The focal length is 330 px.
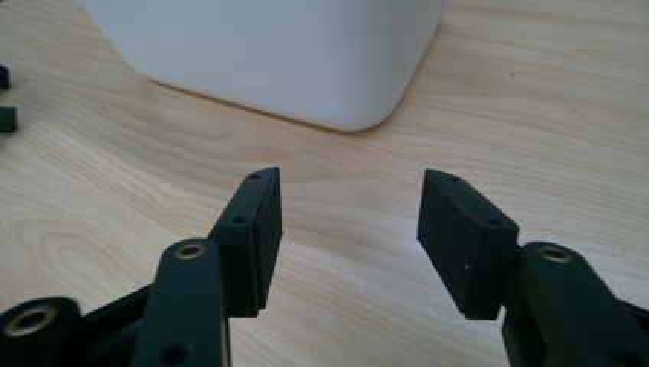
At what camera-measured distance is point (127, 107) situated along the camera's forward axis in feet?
0.947

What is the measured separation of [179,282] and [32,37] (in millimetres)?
494

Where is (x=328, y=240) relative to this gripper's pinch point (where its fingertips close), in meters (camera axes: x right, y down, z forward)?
(-0.006, 0.027, 0.079)

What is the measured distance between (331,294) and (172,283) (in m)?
0.126

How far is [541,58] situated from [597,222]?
0.428 ft

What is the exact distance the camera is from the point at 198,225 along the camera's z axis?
0.695 feet

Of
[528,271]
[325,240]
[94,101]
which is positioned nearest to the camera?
[528,271]

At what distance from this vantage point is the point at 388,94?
0.657 feet

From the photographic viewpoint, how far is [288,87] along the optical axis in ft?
0.673

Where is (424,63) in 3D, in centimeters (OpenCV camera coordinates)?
(7.8, -9.3, 25.6)

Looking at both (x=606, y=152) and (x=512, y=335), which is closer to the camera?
(x=512, y=335)

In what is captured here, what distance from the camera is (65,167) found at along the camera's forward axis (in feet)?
0.857

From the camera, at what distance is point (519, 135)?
0.684 feet

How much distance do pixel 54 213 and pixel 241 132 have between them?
145 mm

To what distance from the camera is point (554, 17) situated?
0.261 meters

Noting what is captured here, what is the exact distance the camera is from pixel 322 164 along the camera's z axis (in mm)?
221

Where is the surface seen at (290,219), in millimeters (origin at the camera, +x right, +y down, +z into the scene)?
(-21, 22, 203)

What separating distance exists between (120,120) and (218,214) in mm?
146

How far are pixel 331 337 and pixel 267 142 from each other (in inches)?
5.38

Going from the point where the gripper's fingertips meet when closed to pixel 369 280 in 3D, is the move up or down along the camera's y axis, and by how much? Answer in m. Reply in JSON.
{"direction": "down", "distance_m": 0.045}

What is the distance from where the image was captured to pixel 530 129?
0.209m

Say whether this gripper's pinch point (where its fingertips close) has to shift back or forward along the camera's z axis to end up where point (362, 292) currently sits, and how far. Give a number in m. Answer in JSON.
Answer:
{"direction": "forward", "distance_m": 0.061}

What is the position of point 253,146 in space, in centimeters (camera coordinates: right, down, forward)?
(-5.1, -2.7, 24.0)

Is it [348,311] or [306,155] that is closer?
[348,311]

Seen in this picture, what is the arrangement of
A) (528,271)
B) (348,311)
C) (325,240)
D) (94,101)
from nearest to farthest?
(528,271) < (348,311) < (325,240) < (94,101)

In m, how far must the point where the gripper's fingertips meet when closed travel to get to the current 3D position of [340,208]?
0.089
